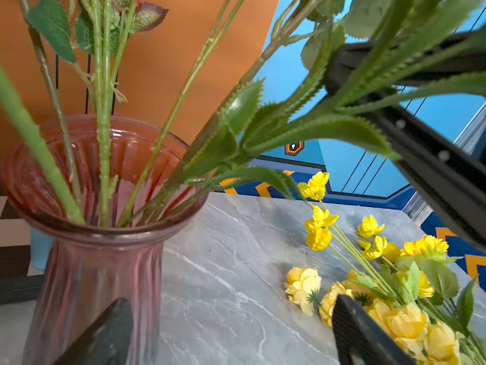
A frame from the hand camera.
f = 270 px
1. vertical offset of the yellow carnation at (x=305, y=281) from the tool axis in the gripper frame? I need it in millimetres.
It's 209 millimetres down.
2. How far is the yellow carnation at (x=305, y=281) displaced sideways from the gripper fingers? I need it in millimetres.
Just about 94 millimetres to the right.
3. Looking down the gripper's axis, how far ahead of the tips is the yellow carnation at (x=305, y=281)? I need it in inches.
Still 7.3 inches.
